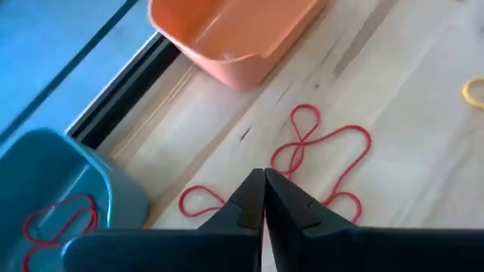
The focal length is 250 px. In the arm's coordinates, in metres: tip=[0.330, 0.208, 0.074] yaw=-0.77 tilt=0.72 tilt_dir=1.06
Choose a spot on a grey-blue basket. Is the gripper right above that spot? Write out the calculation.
Grey-blue basket: at (72, 181)
Going straight down, the gripper lands at: (281, 199)
Offset right in the image ~ -0.186 m
Offset up in the image ~ 0.018 m
Image right, in the arm's axes = (cos(yaw), sin(yaw)) = (cos(-0.77), sin(-0.77)) = (0.718, -0.696)
Image up, in the arm's axes = (-sin(yaw), cos(yaw)) = (0.696, 0.718)
Move = offset right * image right + offset up * image up = -0.186 * (0.718, -0.696) + 0.018 * (0.696, 0.718) = (-0.121, 0.142) m
Goal = tip + move = (0.330, 0.208) + (-0.121, 0.142) = (0.209, 0.350) m
Length of the move = sqrt((-0.121)**2 + 0.142**2) = 0.187 m
Lined up (within 0.02 m)? 0.187 >= 0.02, so no
